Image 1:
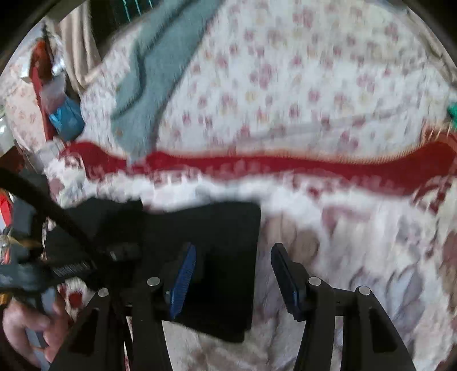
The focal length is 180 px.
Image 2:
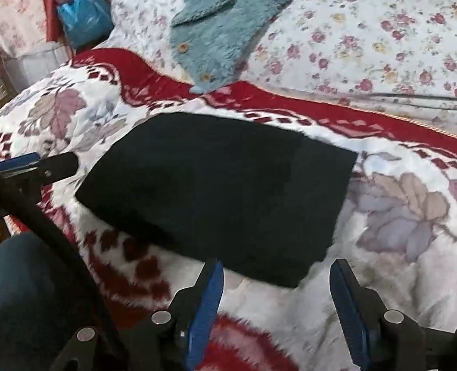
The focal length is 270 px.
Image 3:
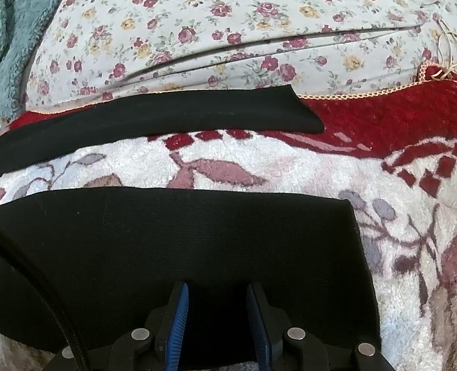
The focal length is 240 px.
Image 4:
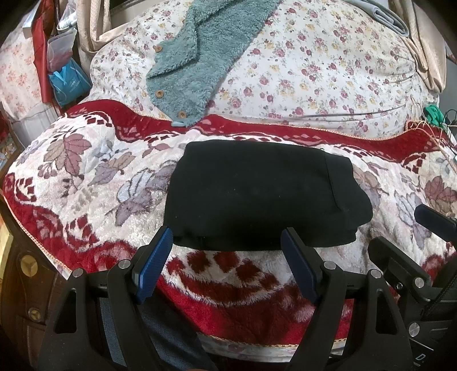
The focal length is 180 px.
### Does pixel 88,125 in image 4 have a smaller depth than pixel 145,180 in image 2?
nope

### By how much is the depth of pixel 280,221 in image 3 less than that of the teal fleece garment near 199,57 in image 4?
30.1 centimetres

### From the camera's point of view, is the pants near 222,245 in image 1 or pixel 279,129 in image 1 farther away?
pixel 279,129 in image 1

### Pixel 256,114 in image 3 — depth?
about 24.4 centimetres

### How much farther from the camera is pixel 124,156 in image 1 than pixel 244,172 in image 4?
31.3 centimetres

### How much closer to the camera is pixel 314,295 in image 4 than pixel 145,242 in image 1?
13.4 centimetres

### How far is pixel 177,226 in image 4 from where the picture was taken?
about 15.9 centimetres

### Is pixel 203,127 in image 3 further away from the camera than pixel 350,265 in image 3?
yep

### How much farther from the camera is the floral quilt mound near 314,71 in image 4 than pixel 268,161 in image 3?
21.9 centimetres

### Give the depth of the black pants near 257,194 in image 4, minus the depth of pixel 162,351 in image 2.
12.6 centimetres

